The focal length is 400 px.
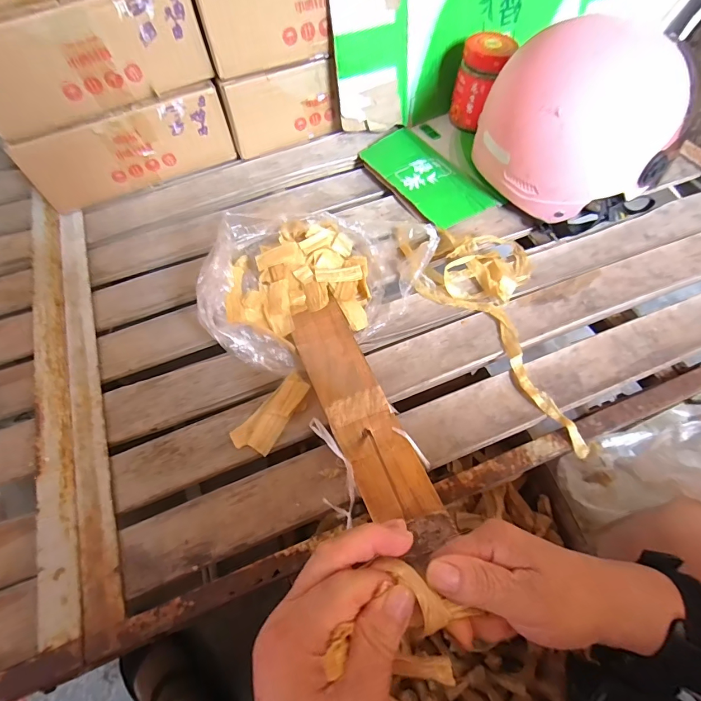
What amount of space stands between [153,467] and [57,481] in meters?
0.09

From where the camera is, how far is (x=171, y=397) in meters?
0.42

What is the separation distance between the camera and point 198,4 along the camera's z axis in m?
0.46

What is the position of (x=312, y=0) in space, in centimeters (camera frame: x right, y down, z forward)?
(-4.6, -41.8, 47.9)

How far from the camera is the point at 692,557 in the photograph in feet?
1.00

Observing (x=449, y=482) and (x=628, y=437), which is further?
(x=628, y=437)

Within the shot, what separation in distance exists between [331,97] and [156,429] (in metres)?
0.51

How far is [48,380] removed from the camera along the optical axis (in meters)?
0.44

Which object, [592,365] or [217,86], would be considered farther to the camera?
[217,86]

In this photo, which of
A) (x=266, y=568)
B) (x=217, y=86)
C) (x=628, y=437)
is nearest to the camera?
(x=266, y=568)

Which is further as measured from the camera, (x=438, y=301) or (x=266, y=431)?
(x=438, y=301)

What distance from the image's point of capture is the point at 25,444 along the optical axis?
40.7cm

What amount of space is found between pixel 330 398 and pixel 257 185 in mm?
363

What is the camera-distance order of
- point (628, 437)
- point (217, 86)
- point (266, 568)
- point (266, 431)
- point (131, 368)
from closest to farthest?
point (266, 568) → point (266, 431) → point (131, 368) → point (217, 86) → point (628, 437)

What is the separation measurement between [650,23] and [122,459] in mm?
1700

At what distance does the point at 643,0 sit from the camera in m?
1.16

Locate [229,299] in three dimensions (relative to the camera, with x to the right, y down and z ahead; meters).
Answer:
(-0.129, -0.054, 0.426)

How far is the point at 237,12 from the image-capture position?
462mm

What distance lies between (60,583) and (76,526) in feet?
0.15

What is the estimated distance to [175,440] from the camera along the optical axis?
403 mm

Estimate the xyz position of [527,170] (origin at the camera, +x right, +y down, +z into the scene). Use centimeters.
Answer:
(21.0, -21.3, 47.6)

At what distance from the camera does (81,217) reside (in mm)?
570

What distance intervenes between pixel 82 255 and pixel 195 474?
0.36 metres
